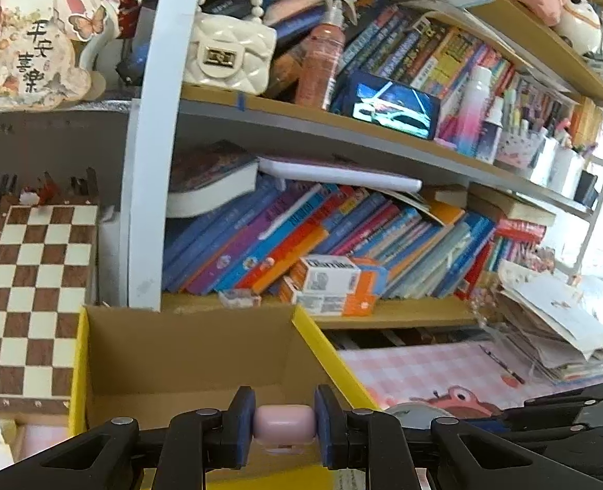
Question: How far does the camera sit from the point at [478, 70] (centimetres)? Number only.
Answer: 55.3

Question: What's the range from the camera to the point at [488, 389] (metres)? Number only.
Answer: 0.552

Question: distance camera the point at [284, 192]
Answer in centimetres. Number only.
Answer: 55.3

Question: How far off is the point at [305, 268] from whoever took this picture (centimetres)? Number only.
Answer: 54.8

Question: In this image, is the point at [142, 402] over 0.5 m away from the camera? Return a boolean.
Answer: false

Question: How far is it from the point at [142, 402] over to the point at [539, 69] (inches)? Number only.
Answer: 35.6

